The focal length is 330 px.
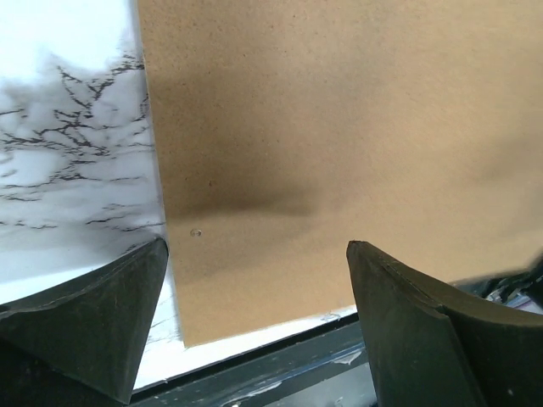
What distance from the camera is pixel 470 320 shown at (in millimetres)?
63

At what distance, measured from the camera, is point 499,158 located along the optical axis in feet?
0.665

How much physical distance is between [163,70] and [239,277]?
116 millimetres

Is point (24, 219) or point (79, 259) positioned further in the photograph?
point (79, 259)

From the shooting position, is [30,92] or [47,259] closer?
[30,92]

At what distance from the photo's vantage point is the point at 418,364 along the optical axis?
0.083m

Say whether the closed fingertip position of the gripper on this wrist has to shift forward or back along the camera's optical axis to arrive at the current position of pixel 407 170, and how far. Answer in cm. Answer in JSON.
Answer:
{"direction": "forward", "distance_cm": 2.8}

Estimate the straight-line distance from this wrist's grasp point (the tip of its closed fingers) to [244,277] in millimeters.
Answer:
43

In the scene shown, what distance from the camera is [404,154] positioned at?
16.7 cm

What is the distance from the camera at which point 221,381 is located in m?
0.286

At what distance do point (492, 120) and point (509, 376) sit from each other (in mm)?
162

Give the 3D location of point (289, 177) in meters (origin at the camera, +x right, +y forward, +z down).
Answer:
(0.007, 0.148, -0.013)

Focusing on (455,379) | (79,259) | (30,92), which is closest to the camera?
(455,379)

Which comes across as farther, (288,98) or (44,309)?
(288,98)

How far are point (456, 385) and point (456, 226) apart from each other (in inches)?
7.71

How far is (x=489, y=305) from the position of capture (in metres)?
0.078

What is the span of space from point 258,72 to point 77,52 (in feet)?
0.175

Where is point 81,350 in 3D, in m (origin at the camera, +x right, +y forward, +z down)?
(-0.047, 0.080, 0.035)

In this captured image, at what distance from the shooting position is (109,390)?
9.5 cm

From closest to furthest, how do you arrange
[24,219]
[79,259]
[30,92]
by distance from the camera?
[30,92], [24,219], [79,259]

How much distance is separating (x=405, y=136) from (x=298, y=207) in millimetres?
62

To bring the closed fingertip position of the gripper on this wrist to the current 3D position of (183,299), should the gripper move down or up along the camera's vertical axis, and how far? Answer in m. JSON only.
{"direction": "down", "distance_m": 0.032}

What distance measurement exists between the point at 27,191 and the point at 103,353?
61 millimetres

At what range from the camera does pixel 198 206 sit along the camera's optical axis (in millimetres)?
141

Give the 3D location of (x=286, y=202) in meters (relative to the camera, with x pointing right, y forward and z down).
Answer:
(0.006, 0.158, -0.003)

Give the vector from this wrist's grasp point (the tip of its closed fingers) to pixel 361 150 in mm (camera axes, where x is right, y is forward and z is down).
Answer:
(47, 5, -45)

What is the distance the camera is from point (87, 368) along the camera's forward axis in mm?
83
